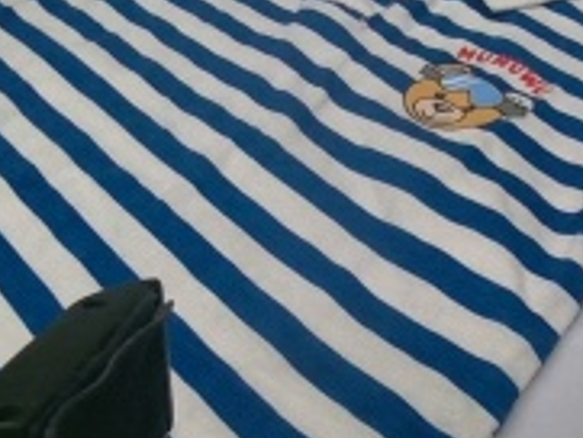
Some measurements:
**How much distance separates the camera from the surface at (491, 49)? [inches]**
9.3

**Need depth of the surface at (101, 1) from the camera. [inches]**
11.3

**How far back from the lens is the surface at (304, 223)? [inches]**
7.1

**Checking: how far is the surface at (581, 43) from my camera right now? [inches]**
9.3

